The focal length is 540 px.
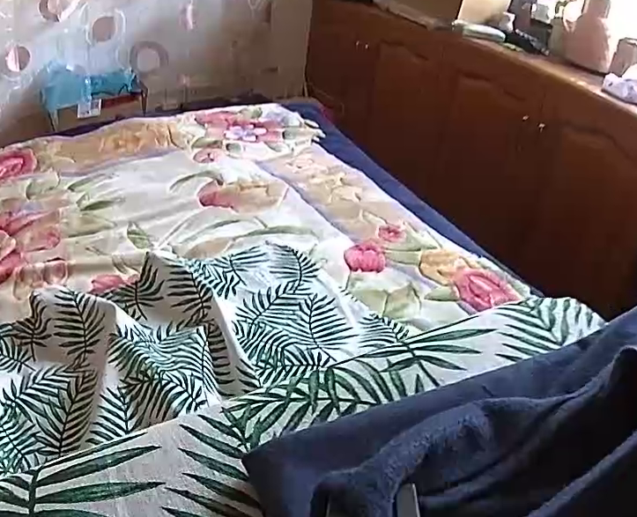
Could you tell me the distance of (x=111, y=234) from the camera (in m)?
0.829

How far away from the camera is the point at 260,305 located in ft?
2.314

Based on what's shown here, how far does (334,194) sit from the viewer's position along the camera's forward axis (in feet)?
3.326

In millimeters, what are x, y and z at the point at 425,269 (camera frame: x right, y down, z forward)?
(164, 16, 828)

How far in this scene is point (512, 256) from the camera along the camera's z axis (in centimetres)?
142.8

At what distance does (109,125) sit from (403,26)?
935mm

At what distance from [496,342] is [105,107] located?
154.2 cm

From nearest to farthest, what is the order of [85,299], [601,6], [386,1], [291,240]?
[85,299]
[291,240]
[601,6]
[386,1]

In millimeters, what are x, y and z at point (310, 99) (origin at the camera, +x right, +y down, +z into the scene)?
(-39, -621, 2060)

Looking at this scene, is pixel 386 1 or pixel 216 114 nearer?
pixel 216 114

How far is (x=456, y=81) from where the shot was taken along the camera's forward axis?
1470 mm

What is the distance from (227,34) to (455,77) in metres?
0.822

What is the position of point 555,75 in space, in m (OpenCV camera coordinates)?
(0.562, -0.479, 1.212)

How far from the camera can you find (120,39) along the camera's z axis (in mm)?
1634

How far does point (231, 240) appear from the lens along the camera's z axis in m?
0.835

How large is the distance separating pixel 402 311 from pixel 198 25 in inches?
56.77

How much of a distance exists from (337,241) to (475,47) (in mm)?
863

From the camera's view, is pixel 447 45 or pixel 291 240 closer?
pixel 291 240

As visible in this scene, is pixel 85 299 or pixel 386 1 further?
pixel 386 1

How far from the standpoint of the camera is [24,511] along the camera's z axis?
17.8 cm

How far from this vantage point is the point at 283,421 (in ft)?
0.755

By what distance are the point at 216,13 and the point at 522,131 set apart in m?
1.098

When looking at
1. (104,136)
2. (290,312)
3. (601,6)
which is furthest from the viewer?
(601,6)
